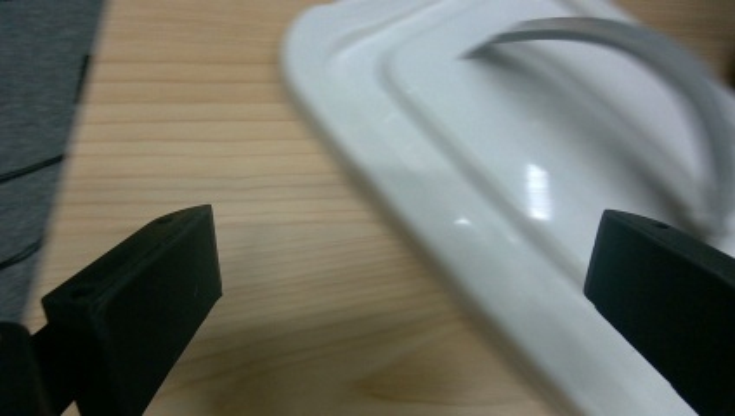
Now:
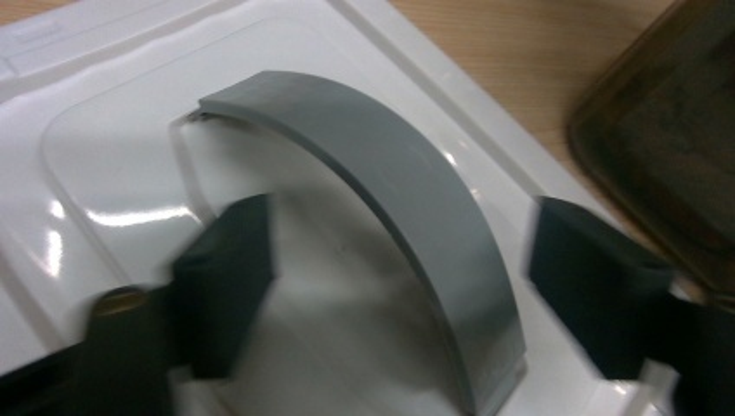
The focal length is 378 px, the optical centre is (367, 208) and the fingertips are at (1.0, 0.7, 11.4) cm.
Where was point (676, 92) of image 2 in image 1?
out of view
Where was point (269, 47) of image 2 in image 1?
[502, 11]
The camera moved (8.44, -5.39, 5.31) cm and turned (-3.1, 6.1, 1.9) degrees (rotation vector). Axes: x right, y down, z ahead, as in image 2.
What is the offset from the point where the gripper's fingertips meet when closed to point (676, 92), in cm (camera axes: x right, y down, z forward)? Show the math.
Match in image 1: out of view, so can't triangulate
Depth by eye ≈ 12.4 cm
Right of the camera ≈ 10.3 cm
Down from the camera ≈ -3.8 cm
Offset = (right, down, depth) − fingertips = (10.3, -3.8, 12.4) − (1.0, 0.7, 11.4) = (9.3, -4.5, 1.0) cm
Would the fingertips close on that exact spot? no
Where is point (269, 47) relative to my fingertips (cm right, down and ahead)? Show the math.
Match in image 1: (502, 11)
Lens distortion: small
Corrected for the turn = (502, 11) rotated by (3.1, -6.1, -1.9) degrees = (455, -13)
Parallax in x = 455 − 269 = 186 px
Pixels from centre = 455 − 367 = 88 px
Depth = (focal length × move right − pixels from centre × move ahead) ÷ parallax = (378 × 8.44 − 88 × 5.31) ÷ 186 = (3190.32 − 467.28) ÷ 186 = 2723.04 ÷ 186 = 14.6 cm
Right of the camera = (x − centre x) × depth ÷ focal length = (269 − 367) × 14.6 ÷ 378 = -3.8 cm
Down from the camera = (y − centre y) × depth ÷ focal length = (47 − 208) × 14.6 ÷ 378 = -6.2 cm
Offset = (right, down, depth) − fingertips = (-3.8, -6.2, 14.6) − (1.0, 0.7, 11.4) = (-4.8, -6.9, 3.2) cm
Would the fingertips close on that exact spot? no
